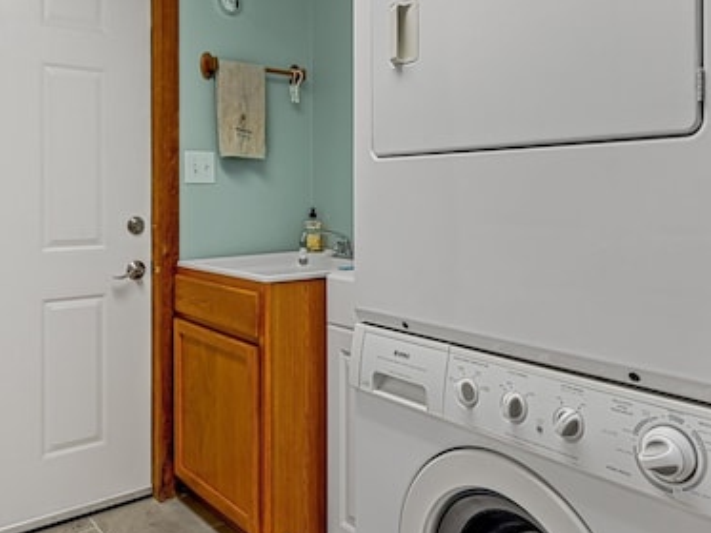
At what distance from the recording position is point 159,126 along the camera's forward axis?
97.3 inches

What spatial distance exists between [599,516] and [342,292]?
1169mm

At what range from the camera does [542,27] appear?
0.97 m

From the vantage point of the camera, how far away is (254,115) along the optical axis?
264 centimetres

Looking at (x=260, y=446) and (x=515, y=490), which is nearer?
(x=515, y=490)

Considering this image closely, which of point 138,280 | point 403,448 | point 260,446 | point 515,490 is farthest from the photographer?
point 138,280

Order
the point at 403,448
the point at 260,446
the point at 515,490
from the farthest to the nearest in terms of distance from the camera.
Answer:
the point at 260,446 > the point at 403,448 > the point at 515,490

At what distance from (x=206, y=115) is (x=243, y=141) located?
0.56 ft

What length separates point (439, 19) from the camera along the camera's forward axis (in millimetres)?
1131

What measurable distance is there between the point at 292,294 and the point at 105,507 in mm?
1155

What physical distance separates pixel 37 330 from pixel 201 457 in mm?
712

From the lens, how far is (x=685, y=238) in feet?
2.76

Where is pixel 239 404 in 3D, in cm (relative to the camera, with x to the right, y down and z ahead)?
(-37, 43, 215)

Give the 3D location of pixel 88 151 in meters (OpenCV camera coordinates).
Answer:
(-0.95, -0.41, 2.35)

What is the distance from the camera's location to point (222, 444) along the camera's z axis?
2267mm

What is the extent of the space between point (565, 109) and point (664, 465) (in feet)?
1.62

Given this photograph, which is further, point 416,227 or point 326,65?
point 326,65

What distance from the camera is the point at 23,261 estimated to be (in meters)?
2.26

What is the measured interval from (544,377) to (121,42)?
204 cm

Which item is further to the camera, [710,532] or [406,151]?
[406,151]

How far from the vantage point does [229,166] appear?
105 inches

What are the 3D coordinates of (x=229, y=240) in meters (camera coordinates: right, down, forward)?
(-0.50, -0.11, 2.69)

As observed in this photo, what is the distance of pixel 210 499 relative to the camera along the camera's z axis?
7.70 ft
